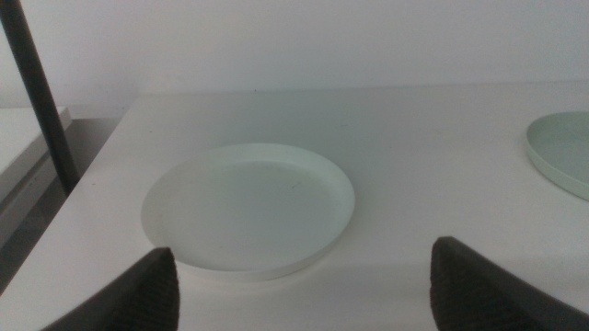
- axial distance tip to the dark pole (centimeters): 30
- required lateral move for the dark pole: left
